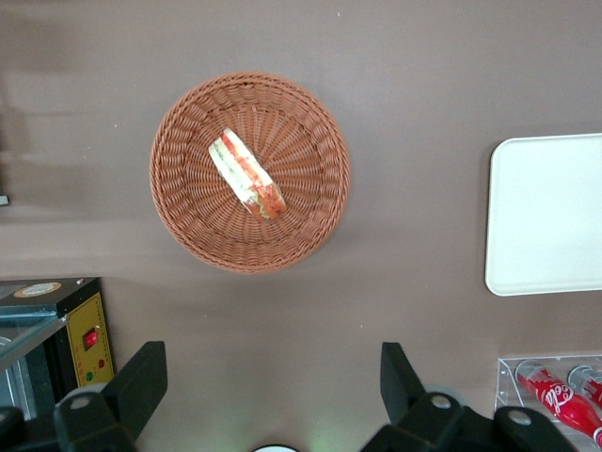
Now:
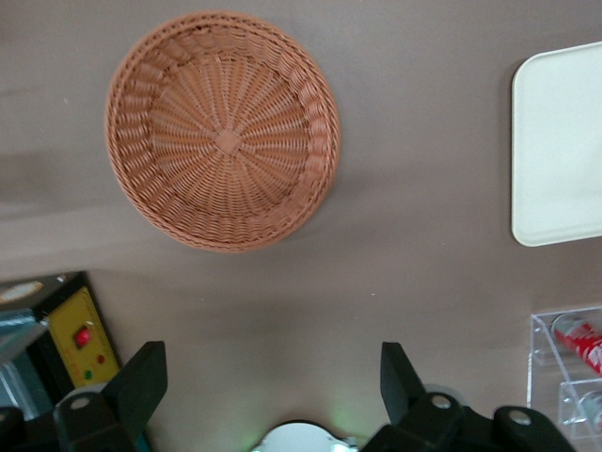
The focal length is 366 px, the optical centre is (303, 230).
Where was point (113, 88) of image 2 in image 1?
[165, 121]
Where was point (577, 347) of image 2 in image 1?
[536, 389]
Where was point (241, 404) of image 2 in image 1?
[225, 423]
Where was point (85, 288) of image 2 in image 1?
[98, 294]
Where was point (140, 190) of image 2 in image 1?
[170, 209]
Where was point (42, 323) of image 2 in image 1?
[62, 319]
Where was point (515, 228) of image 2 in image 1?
[488, 278]
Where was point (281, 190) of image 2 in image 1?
[292, 224]
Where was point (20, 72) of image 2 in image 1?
[82, 98]
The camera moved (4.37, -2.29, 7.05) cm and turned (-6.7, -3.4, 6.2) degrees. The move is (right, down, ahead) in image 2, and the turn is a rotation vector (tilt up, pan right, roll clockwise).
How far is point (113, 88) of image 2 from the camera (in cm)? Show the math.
Same point in image 1: (165, 121)
Lens distortion: small
With the camera's turn undone = (165, 121) rotated by (6.7, 3.4, -6.2) degrees = (171, 91)
Shift in x = 171 - 113 = 58 px
Pixels from centre = 171 - 303 = -132 px
Depth = (focal length × move right - pixels from centre × move ahead) / shift = (366 × 4.37 - (-132) × 7.05) / 58 = (1599.42 - (-930.6)) / 58 = 2530.02 / 58 = 43.6 cm
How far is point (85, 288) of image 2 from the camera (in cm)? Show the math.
Same point in image 1: (98, 294)
Lens distortion: small
With the camera's turn undone = (98, 294) rotated by (6.7, 3.4, -6.2) degrees = (134, 269)
Shift in x = 134 - 85 = 49 px
Pixels from centre = 134 - 303 = -169 px
Depth = (focal length × move right - pixels from centre × move ahead) / shift = (366 × 4.37 - (-169) × 7.05) / 49 = (1599.42 - (-1191.45)) / 49 = 2790.87 / 49 = 57.0 cm
